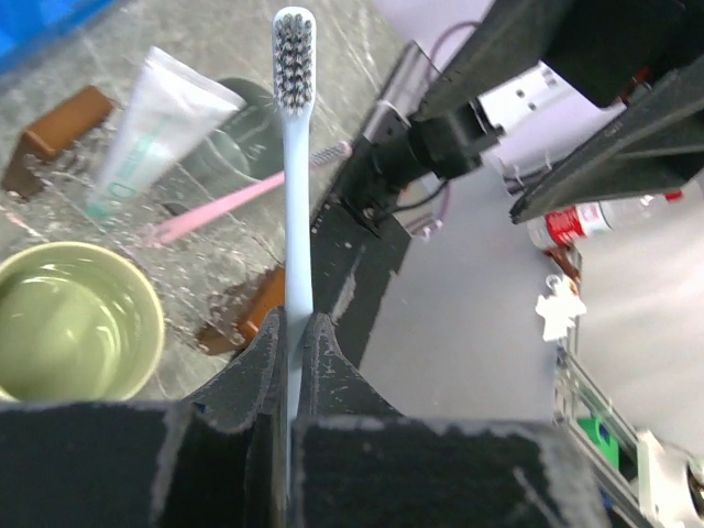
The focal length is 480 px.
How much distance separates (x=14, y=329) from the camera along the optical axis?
28.1 centimetres

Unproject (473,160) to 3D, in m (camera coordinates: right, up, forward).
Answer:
(0.126, 0.108, 0.503)

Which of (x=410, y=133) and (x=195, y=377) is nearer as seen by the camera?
(x=195, y=377)

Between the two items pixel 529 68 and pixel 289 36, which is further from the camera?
pixel 529 68

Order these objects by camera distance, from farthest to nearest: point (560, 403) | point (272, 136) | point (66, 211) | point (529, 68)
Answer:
point (560, 403) > point (272, 136) > point (66, 211) > point (529, 68)

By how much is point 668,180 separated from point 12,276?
1.125ft

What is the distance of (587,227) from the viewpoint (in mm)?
807

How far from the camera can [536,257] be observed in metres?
0.865

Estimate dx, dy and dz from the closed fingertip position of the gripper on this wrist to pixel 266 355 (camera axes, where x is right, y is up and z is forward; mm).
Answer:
(-3, -1, -47)

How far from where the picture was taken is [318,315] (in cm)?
13.5

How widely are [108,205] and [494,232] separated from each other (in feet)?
2.018

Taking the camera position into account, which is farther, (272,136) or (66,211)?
(272,136)

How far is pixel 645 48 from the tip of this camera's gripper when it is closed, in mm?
170

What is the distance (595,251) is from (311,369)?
1265mm

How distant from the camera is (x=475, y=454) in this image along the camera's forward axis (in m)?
0.033

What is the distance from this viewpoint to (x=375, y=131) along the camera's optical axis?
619 millimetres

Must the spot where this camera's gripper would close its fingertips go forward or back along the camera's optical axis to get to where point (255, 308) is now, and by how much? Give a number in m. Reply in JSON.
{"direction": "forward", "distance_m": 0.177}

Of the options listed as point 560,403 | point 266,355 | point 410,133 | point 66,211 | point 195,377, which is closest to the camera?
point 266,355

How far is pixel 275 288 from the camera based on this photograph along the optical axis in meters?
0.340

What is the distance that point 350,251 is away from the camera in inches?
20.58

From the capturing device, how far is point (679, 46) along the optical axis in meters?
0.186

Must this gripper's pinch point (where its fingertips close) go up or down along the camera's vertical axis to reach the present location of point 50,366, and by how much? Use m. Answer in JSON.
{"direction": "down", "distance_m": 0.047}

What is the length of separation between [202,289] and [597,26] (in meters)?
0.311

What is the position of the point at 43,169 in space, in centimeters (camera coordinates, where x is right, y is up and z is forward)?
(-17.8, 5.5, 26.3)

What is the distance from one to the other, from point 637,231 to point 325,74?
89.4 centimetres

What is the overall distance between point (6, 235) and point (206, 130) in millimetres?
163

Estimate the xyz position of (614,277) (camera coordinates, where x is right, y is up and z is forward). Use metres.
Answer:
(0.669, -0.035, 1.248)
